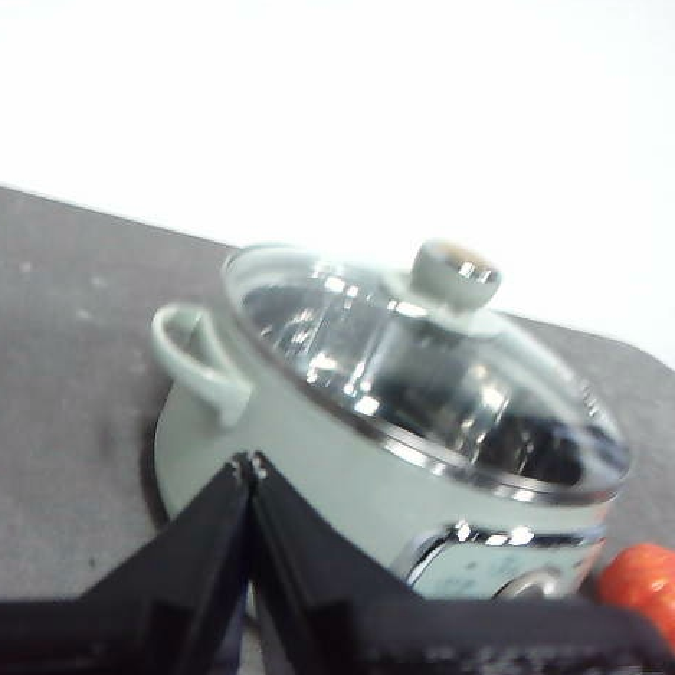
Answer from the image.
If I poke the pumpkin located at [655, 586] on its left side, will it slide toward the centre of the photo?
no
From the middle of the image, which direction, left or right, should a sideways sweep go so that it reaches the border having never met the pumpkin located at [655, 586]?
left
